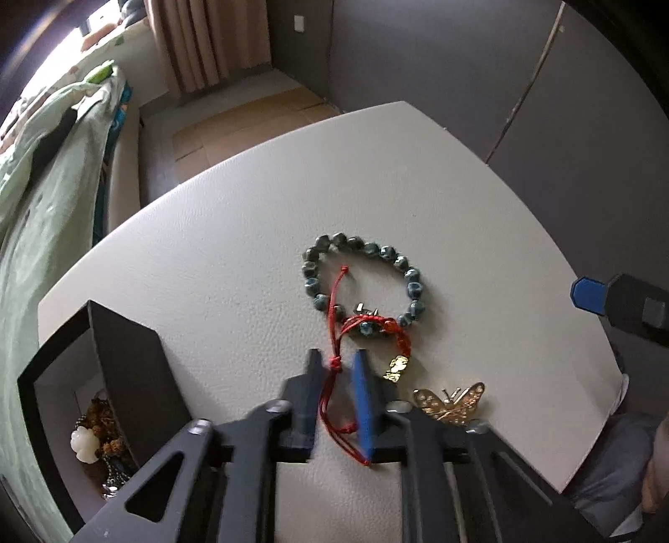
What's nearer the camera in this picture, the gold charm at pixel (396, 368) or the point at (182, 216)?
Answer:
Closer: the gold charm at pixel (396, 368)
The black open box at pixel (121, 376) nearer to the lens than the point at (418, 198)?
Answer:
yes
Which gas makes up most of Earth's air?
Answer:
Nitrogen
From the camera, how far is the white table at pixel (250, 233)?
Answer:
5.8 inches from the camera.
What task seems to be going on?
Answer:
The gripper seems to be picking up jewelry, perhaps to put it in a box.
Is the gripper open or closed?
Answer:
The gripper looks nearly closed, with only a small gap between its jaws.
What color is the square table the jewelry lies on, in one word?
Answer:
Rounded
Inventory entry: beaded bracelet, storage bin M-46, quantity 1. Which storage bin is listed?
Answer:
Bin M-46
